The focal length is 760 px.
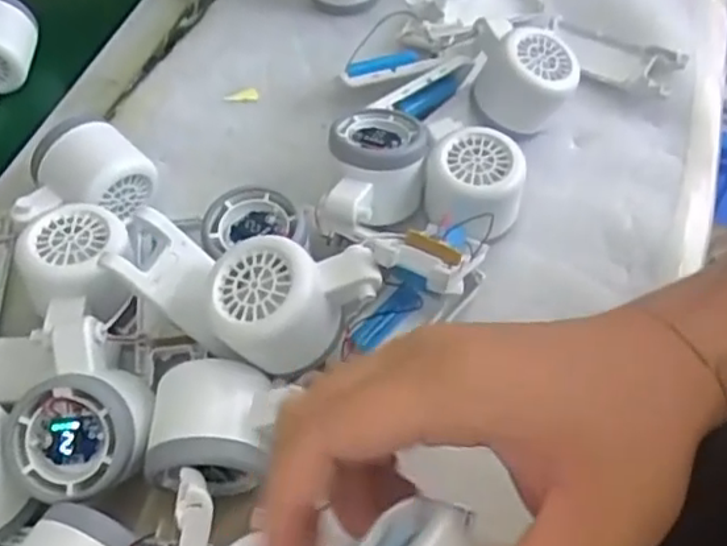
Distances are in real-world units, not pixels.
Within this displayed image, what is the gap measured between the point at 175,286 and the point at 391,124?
166 millimetres

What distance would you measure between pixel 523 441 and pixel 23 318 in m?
0.323

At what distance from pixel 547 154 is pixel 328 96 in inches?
6.28

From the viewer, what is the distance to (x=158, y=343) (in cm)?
41.6

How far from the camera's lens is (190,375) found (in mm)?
371

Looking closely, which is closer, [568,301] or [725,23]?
[568,301]

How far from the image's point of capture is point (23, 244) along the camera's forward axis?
408 millimetres

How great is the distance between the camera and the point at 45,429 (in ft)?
1.176

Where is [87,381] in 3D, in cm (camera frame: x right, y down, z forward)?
(-12.8, 5.0, 35.8)

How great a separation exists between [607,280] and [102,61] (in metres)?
0.401

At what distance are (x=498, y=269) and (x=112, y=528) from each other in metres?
0.251

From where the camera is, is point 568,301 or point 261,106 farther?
point 261,106

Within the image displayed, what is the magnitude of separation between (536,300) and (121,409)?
9.41 inches

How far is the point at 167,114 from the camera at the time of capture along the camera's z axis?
53.3 cm

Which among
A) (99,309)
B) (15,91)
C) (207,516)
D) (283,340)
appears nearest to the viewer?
(207,516)

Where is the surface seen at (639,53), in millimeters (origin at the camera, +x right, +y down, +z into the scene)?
(200, -159, 538)

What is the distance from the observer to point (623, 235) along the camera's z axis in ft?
1.534

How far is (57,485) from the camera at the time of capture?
0.356 m

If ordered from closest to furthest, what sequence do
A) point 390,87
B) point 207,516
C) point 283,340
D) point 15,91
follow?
1. point 207,516
2. point 283,340
3. point 390,87
4. point 15,91

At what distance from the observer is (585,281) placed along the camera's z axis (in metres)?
0.453

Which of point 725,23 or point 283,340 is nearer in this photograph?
point 283,340

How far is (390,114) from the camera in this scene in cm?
46.5

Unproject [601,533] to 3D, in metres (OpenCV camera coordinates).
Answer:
(0.063, 0.068, 0.203)
